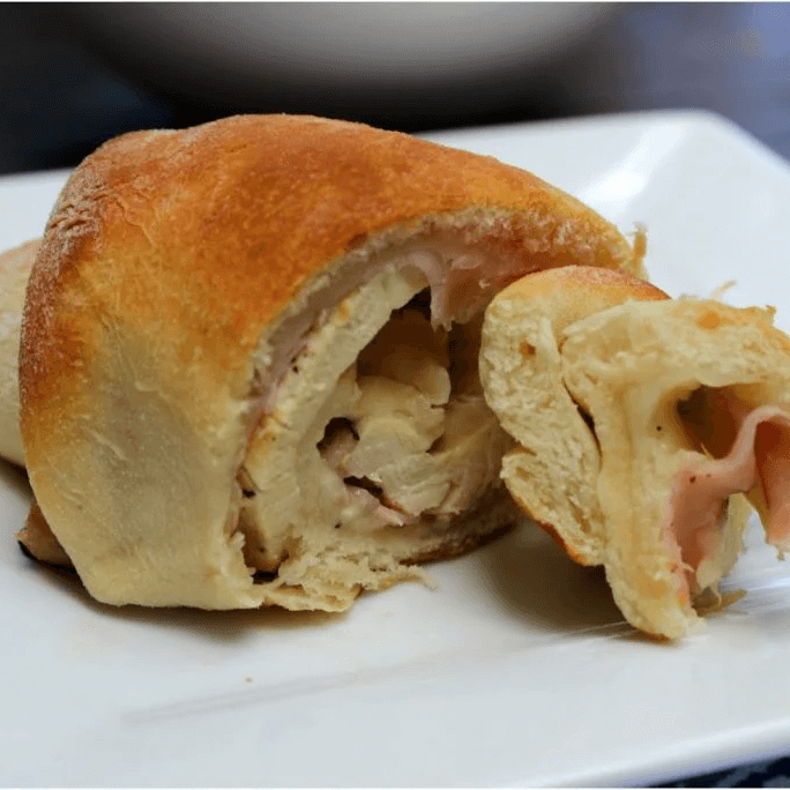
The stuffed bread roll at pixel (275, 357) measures 7 cm across.
